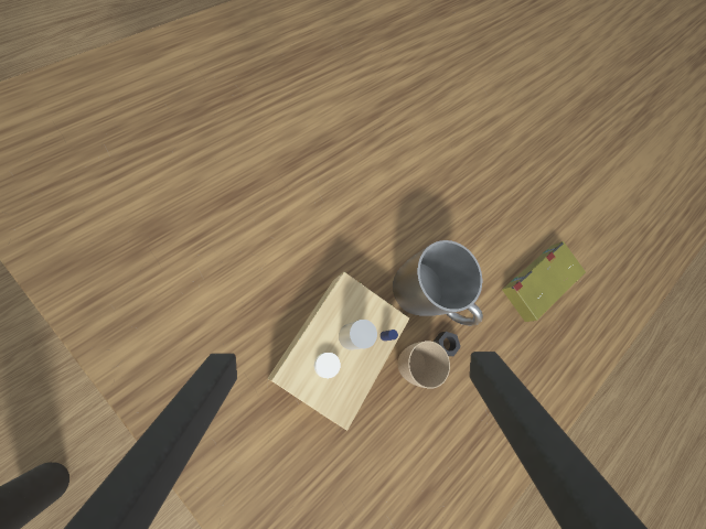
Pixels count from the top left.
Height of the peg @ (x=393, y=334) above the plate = 2.3 centimetres
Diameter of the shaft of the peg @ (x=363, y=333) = 2.6 centimetres
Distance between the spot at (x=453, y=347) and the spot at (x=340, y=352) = 15.3 centimetres
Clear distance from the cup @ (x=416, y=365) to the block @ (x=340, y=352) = 1.8 centimetres
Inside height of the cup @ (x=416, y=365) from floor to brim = 4.2 centimetres
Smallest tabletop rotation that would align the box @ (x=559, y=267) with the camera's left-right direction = 37 degrees
